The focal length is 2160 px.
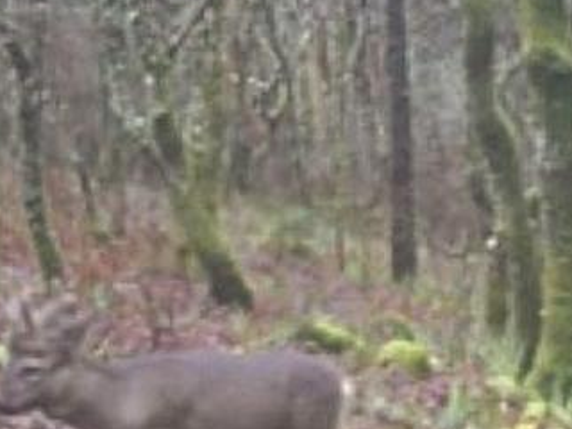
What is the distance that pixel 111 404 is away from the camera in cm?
1062

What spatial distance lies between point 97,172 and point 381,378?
2290 cm

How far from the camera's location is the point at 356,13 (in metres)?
47.9

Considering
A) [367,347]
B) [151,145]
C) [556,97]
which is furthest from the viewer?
[151,145]

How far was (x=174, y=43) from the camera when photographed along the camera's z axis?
26.7 m

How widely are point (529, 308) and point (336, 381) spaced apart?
8931 millimetres

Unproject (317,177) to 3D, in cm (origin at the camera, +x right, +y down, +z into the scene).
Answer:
(70, -83, 4883)

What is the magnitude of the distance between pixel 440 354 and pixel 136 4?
6.88 metres

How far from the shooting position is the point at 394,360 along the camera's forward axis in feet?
63.9

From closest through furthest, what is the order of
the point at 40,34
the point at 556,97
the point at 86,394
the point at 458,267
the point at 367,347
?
1. the point at 86,394
2. the point at 556,97
3. the point at 367,347
4. the point at 40,34
5. the point at 458,267

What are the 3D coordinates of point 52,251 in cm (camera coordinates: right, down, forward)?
(-270, 42, 2489)

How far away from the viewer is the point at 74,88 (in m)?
43.1

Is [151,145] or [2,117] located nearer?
[151,145]

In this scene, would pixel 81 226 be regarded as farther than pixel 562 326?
Yes

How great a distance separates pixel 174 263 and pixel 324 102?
20.1 metres

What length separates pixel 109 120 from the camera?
3867cm

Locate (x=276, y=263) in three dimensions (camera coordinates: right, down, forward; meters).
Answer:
(-0.16, 0.80, 35.13)

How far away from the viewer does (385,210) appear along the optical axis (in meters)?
47.7

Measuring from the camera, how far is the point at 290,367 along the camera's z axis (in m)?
11.0

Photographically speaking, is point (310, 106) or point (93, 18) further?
point (310, 106)

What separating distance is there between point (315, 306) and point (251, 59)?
2051cm

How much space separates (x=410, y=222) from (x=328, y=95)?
659 inches

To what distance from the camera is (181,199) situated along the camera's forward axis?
26.3 meters
